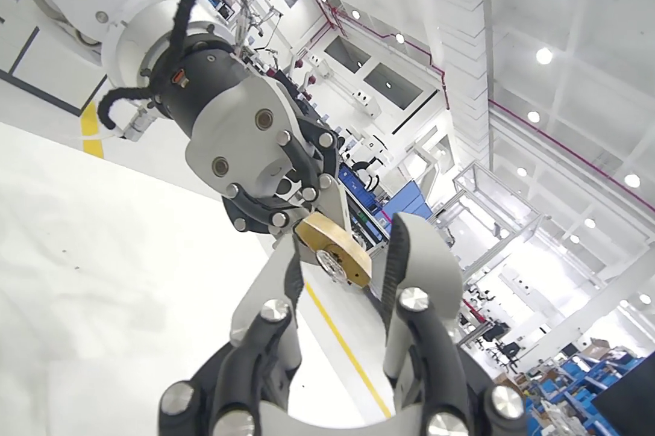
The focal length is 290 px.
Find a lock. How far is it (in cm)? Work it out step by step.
Position in the image: (333, 245)
Edge pixels: (307, 216), (366, 286)
Size in the image = √((366 - 307)² + (286 - 216)²) = 92 px
Physical size ≈ 4.7 cm
Distance = focal length × physical size / size in the image = 290 × 4.7 / 92 = 14.8 cm
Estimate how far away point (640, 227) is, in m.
3.919
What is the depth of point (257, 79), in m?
0.157
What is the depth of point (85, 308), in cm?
25.8
